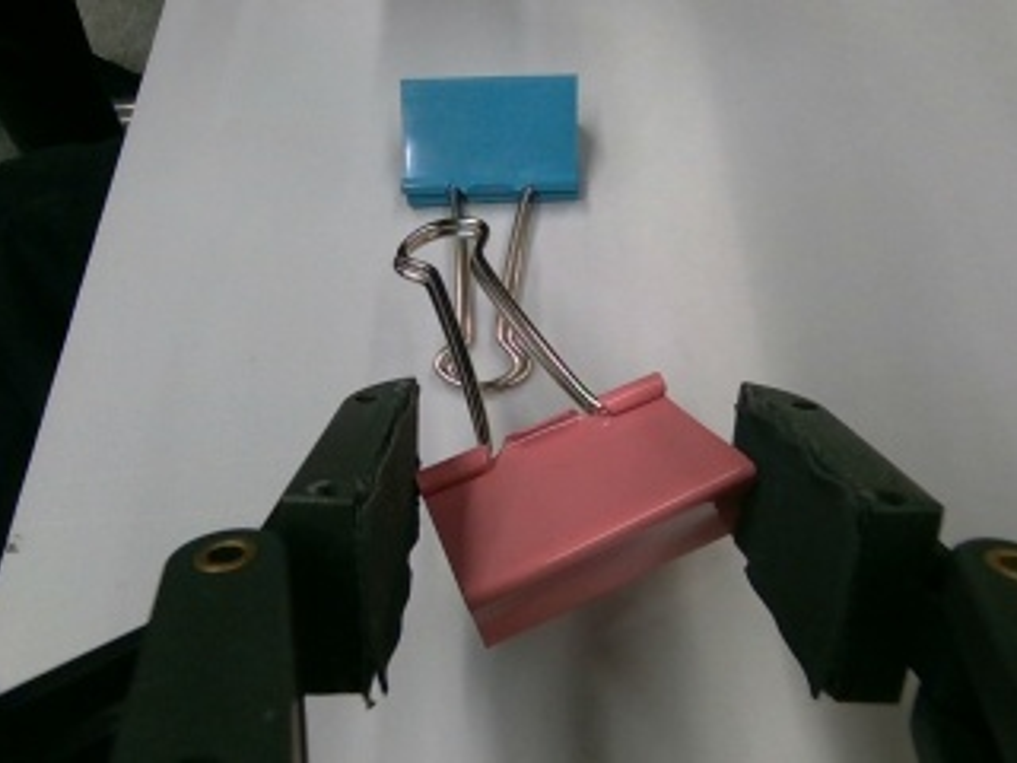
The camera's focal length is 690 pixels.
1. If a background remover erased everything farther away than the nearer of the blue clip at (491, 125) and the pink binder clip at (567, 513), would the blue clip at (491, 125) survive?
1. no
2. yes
1
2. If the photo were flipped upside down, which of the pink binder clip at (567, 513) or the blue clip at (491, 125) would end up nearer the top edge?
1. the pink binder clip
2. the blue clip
1
